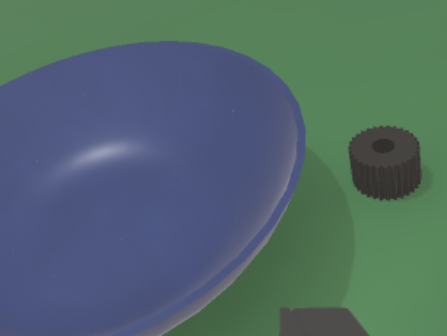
Q: Does the gear at pixel (384,162) lie beyond 49 centimetres of the camera?
(1) Yes
(2) No
A: (2) No
Q: What depth would a depth sensor at the camera report for the surface at (62,72)?
(1) 32.5 centimetres
(2) 18.9 centimetres
(3) 11.0 centimetres
A: (1) 32.5 centimetres
Q: Can you tell how far the bowl at pixel (87,204) is from the camera?
(1) 30.0 centimetres
(2) 13.7 centimetres
(3) 65.4 centimetres
(4) 142.7 centimetres
A: (1) 30.0 centimetres
Q: Find the depth of the surface at (334,288).
(1) 24.3 centimetres
(2) 35.0 centimetres
A: (1) 24.3 centimetres
Q: Estimate the true distance between the bowl at pixel (87,204) and the gear at pixel (384,162).
(1) 21.9 centimetres
(2) 13.5 centimetres
A: (2) 13.5 centimetres
Q: So how far away from us is the surface at (297,211) in this picture?
(1) 27.6 centimetres
(2) 17.5 centimetres
A: (1) 27.6 centimetres
